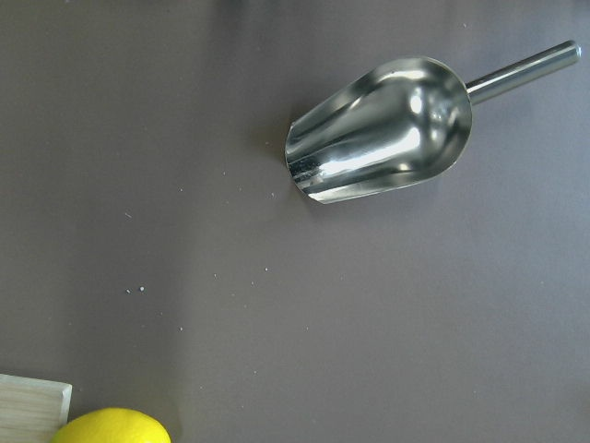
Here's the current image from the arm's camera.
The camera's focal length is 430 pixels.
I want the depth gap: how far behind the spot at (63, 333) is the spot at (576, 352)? Around 5.4 centimetres.
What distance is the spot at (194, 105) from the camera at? Around 35.1 centimetres.
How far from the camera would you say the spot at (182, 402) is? Around 35.6 centimetres.
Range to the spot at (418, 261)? Around 37.7 centimetres.
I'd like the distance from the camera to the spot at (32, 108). Around 33.6 centimetres.
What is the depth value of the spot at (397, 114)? Around 34.7 centimetres.
